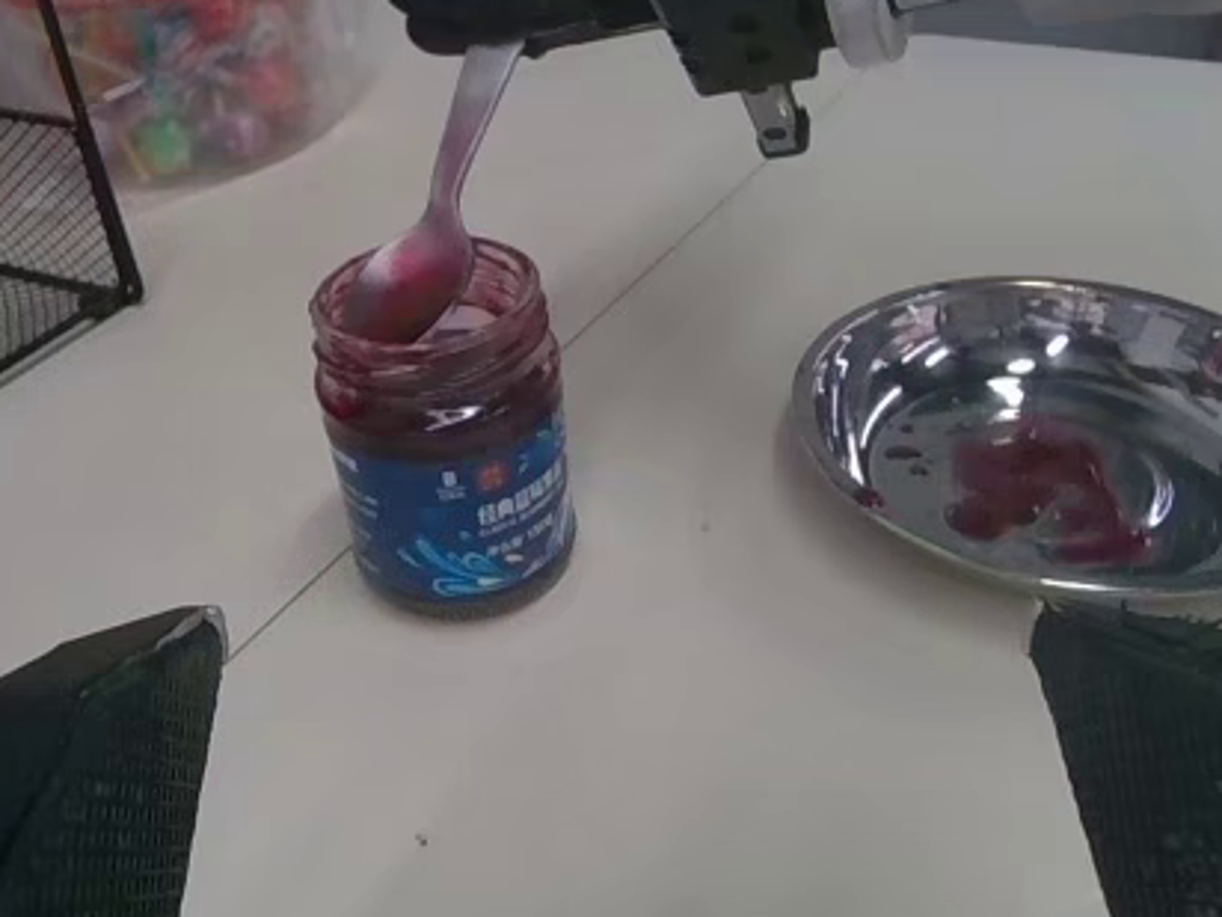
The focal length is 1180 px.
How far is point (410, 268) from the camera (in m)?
0.268
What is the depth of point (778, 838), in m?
0.238
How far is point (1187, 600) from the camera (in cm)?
25.6
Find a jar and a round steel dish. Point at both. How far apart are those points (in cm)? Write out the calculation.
Jar: at (446, 425), depth: about 25.4 cm
Round steel dish: at (1072, 440), depth: about 32.0 cm
Offset in the image plane: about 16.7 cm
Depth offset = 32.0 - 25.4 = 6.6 cm
Straight-line distance = sqrt(offset in the image plane^2 + depth offset^2) = sqrt(16.7^2 + 6.6^2) = 18.0 cm
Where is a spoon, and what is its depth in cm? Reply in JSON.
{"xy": [410, 280], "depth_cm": 26.7}
